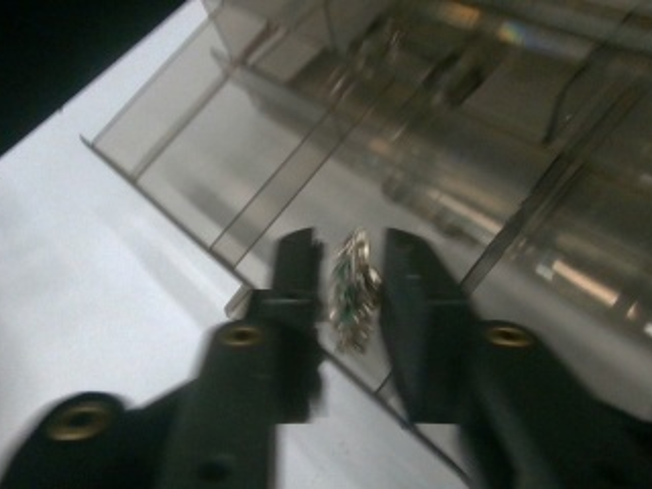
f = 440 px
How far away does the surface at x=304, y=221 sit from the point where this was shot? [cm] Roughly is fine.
21 centimetres.
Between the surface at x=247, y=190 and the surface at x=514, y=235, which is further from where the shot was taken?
The surface at x=247, y=190.
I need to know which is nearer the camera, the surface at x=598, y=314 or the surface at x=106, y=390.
The surface at x=598, y=314.
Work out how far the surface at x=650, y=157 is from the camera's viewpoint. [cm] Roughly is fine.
19 centimetres.
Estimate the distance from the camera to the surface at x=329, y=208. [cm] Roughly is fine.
20 centimetres.
